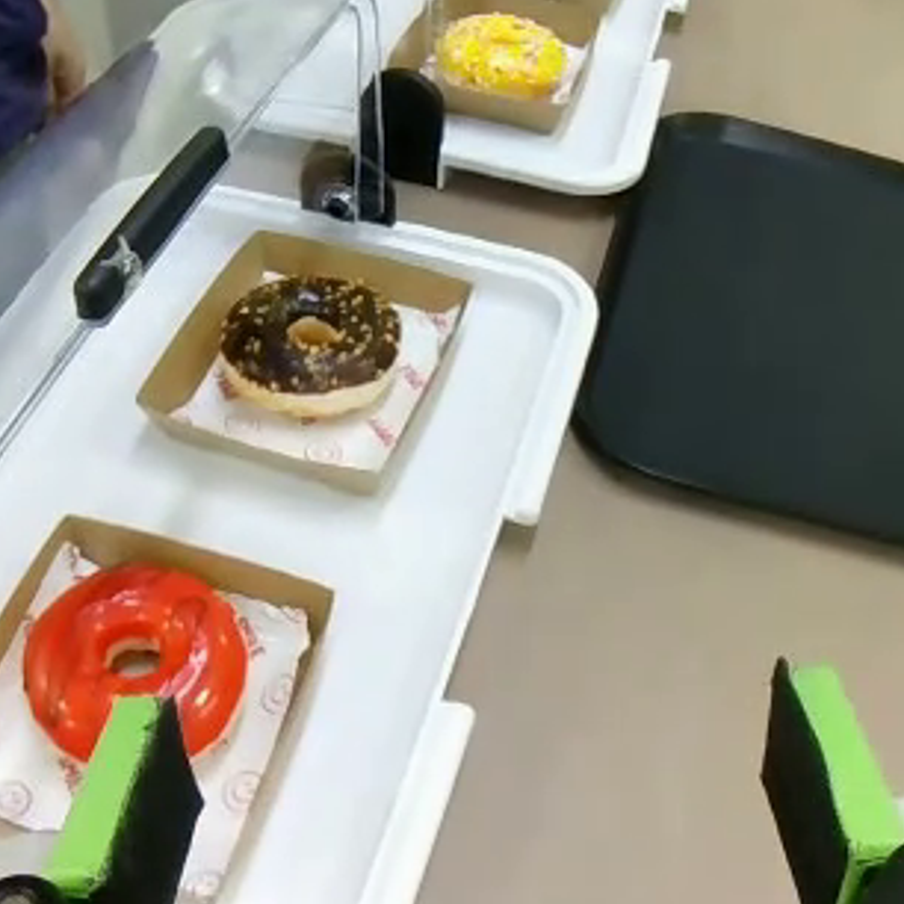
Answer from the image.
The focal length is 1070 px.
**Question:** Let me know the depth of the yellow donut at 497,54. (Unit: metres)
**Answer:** 0.732 m

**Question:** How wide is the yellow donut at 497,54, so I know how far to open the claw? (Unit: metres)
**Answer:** 0.092 m

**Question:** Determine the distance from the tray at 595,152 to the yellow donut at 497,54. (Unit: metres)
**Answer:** 0.103 m

